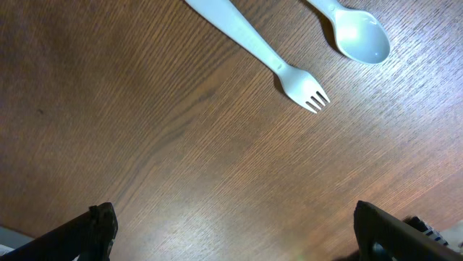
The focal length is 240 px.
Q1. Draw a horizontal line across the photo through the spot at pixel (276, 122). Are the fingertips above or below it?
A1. In the photo, the fingertips are below the spot at pixel (276, 122).

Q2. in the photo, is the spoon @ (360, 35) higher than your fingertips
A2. Yes.

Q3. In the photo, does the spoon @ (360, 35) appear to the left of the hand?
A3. no

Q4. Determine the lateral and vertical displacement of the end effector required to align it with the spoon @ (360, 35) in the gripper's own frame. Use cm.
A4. Move the gripper 10.3 cm to the right and 6.3 cm up.

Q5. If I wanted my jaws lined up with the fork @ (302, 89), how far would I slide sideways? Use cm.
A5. 6.3 cm to the right, approximately.

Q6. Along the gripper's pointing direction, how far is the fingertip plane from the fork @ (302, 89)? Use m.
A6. 0.128 m ahead.

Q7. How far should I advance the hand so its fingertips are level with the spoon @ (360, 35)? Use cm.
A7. 12.8 cm in the pointing direction.

